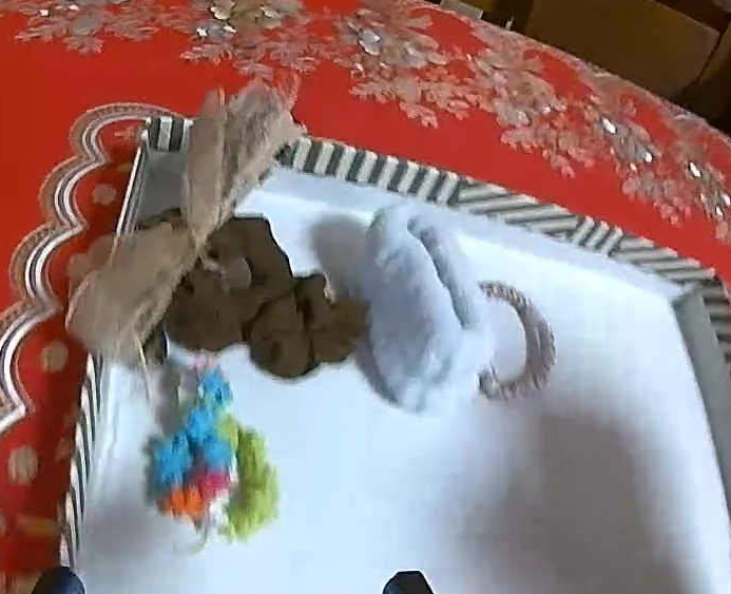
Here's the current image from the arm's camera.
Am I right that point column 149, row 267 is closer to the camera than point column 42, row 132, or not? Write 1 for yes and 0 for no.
1
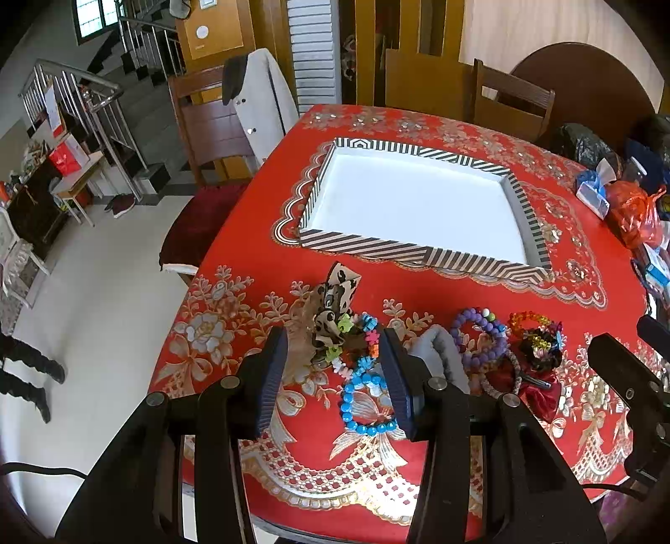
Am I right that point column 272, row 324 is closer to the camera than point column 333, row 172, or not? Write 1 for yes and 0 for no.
1
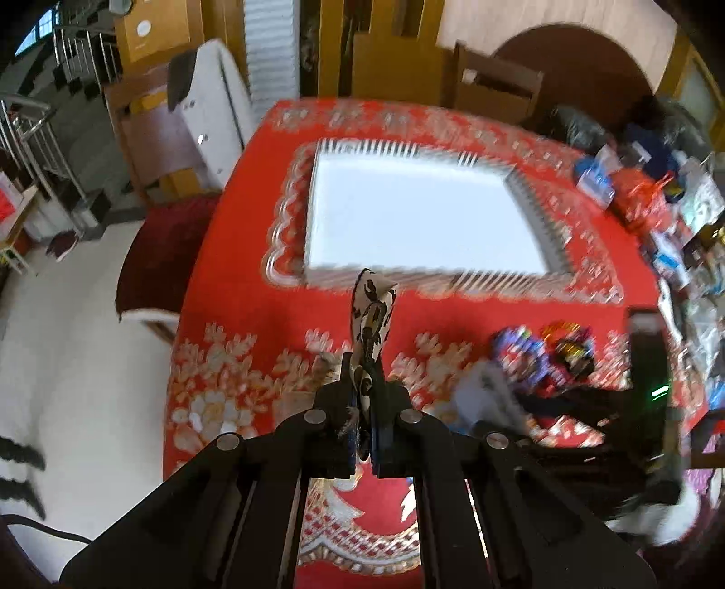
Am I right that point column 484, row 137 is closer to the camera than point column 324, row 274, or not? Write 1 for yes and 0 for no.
0
